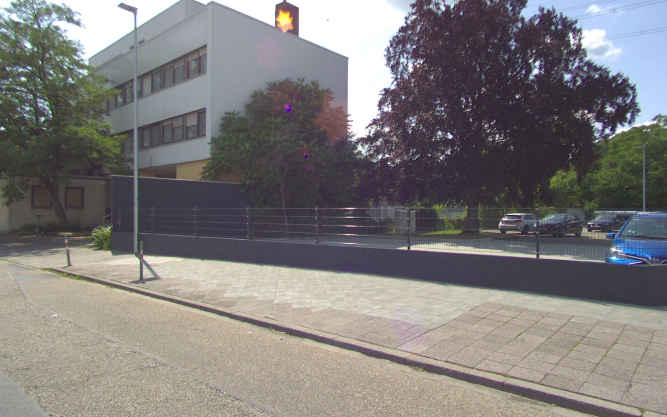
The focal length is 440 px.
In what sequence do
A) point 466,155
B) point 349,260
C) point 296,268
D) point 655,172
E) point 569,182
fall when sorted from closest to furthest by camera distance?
1. point 349,260
2. point 296,268
3. point 466,155
4. point 569,182
5. point 655,172

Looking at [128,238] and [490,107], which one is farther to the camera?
[490,107]

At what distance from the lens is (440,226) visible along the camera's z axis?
109 feet

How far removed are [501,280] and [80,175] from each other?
31.8 m

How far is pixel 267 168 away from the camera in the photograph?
25.5 metres

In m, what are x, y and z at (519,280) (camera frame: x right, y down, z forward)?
(3.24, 1.21, 7.76)

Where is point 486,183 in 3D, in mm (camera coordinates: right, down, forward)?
(8652, -1404, 25089)

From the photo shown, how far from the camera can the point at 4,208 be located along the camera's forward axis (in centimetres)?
2822

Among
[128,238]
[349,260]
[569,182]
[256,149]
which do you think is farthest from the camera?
[569,182]

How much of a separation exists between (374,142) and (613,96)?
12.1m

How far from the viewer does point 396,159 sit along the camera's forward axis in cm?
2794

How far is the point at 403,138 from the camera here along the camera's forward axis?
78.3 feet

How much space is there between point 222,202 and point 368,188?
841cm

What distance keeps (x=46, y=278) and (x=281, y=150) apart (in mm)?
12815

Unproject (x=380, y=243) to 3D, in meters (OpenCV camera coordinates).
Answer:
(2.30, 1.68, 21.70)

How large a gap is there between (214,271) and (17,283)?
13.9ft

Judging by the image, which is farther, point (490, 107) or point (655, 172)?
point (655, 172)

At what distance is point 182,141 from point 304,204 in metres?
8.04

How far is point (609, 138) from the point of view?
2414 centimetres

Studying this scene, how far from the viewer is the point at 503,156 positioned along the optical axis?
2353cm

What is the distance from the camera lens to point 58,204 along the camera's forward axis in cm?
2844

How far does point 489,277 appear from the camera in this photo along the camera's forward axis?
8.12m

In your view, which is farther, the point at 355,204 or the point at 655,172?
the point at 655,172
